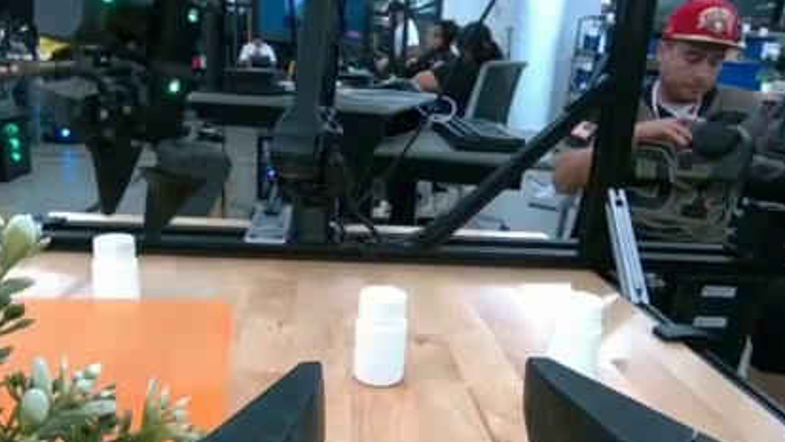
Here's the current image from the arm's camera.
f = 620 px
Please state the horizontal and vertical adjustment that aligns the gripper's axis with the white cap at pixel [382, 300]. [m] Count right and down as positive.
0.002, 0.122
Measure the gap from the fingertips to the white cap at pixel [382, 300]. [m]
0.353
